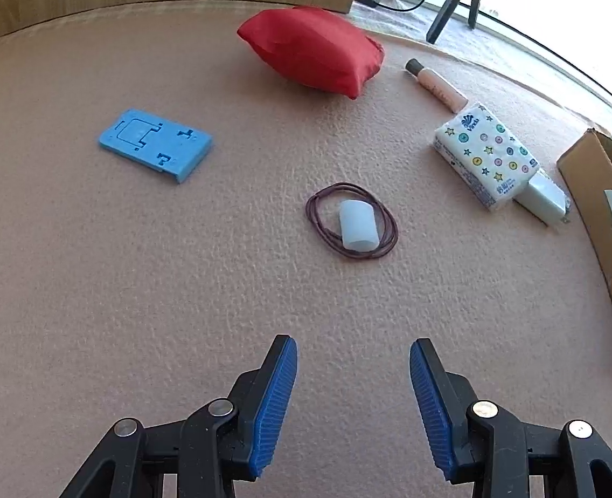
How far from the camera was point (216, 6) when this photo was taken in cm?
29.6

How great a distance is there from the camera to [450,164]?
23.4 cm

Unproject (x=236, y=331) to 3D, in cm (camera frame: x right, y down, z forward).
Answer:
(-3.4, 3.9, 15.5)

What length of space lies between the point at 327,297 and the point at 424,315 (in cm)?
5.7

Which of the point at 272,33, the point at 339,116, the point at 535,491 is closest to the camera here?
the point at 535,491

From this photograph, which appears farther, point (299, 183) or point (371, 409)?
point (299, 183)

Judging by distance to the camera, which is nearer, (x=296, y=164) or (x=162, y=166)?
(x=162, y=166)

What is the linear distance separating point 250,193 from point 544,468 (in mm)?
187

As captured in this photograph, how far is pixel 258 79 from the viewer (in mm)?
240

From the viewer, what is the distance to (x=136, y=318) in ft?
0.483

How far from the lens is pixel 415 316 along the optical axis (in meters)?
0.175

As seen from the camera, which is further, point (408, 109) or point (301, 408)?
point (408, 109)

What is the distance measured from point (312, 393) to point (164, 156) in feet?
0.517

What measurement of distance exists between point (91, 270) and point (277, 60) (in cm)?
18.1

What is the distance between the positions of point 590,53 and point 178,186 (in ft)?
2.921

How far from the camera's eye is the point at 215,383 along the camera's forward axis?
142 mm

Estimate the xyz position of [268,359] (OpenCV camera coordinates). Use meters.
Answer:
(-0.013, 0.035, 0.102)

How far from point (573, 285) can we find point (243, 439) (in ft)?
0.915

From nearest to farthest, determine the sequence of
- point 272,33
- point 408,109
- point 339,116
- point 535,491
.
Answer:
point 535,491
point 272,33
point 339,116
point 408,109

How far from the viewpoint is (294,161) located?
0.207m

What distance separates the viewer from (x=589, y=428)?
50 mm

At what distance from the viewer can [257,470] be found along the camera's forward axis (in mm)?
66

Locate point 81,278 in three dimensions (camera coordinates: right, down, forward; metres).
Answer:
(-0.123, 0.014, 0.149)
